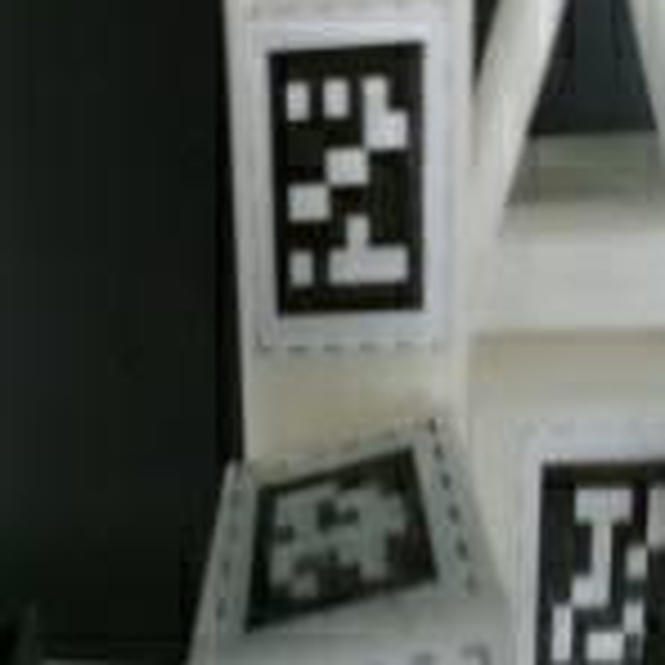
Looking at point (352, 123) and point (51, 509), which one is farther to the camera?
point (51, 509)

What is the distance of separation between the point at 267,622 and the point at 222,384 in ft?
0.434

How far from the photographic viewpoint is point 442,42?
92 millimetres

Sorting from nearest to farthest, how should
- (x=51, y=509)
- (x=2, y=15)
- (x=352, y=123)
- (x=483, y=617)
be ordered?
(x=483, y=617) → (x=352, y=123) → (x=2, y=15) → (x=51, y=509)

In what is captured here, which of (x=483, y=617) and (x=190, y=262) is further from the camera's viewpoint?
(x=190, y=262)

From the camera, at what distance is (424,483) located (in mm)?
86

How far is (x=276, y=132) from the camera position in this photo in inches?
3.70

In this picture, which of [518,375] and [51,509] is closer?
[518,375]

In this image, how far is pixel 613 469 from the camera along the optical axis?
0.338 ft

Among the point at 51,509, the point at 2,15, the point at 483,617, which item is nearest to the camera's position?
the point at 483,617

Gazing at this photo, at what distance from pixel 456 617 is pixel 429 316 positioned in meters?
0.034

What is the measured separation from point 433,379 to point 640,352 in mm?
31

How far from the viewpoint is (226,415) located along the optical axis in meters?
0.206

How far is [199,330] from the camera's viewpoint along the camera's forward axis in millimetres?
201

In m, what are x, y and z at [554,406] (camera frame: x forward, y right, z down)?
(0.102, 0.031, 0.006)

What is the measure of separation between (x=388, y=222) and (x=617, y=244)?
0.115 feet

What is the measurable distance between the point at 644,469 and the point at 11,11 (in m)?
0.163

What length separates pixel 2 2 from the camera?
18.3 centimetres

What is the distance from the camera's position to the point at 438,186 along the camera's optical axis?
96 mm

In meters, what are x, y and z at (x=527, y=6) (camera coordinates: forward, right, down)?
(0.101, 0.027, -0.026)

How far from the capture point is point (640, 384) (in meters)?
0.103

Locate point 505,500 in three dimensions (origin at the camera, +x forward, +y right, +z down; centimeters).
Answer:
(10.4, 2.5, 1.4)

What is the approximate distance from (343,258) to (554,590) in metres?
0.042
